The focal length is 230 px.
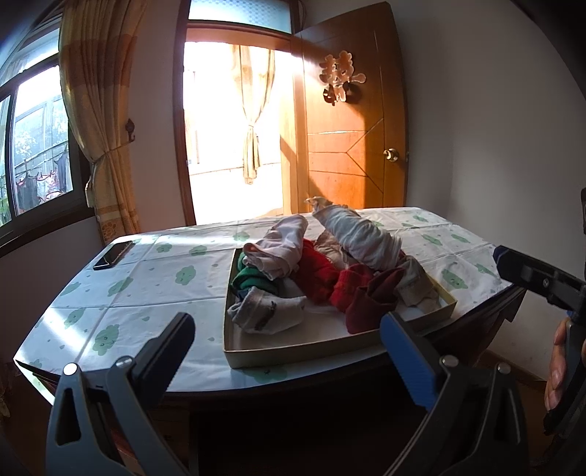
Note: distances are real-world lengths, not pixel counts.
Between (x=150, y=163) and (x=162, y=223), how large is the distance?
340mm

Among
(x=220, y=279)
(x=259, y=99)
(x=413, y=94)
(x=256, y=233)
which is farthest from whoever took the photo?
(x=259, y=99)

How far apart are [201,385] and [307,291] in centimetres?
19.4

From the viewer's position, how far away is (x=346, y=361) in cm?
21.4

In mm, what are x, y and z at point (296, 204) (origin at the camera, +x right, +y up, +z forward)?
(76, 336, 1610)

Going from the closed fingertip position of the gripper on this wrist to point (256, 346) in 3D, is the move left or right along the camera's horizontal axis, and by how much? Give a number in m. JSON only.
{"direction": "left", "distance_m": 0.035}

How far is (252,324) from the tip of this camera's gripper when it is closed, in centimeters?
12.6

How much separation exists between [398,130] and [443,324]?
94.6cm

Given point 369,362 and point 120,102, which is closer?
point 369,362

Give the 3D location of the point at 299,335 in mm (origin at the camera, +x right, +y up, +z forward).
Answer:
(16, -102, 258)

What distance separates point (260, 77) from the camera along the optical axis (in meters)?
2.407

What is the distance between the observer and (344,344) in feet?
0.712

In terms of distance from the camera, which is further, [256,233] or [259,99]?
[259,99]

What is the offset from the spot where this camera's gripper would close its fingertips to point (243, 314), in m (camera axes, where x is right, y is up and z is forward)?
(-0.047, -0.036, 0.107)

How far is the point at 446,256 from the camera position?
0.410m

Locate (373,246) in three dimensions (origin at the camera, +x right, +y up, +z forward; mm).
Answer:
(125, 6, 305)

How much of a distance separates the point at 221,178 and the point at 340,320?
2789 mm

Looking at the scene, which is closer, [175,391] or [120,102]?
[175,391]

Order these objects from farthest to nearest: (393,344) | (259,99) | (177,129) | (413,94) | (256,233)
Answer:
(259,99), (177,129), (413,94), (256,233), (393,344)

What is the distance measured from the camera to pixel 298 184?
1.506 metres

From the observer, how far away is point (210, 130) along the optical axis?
2458 millimetres

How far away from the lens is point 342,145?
1.117 meters

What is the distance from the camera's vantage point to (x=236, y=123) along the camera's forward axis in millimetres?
2600

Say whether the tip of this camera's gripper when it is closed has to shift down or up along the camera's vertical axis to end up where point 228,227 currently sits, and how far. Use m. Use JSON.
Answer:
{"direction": "up", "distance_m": 0.100}

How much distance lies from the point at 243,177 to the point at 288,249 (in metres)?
2.795

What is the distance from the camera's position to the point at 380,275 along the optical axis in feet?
0.789

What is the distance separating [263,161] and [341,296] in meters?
3.035
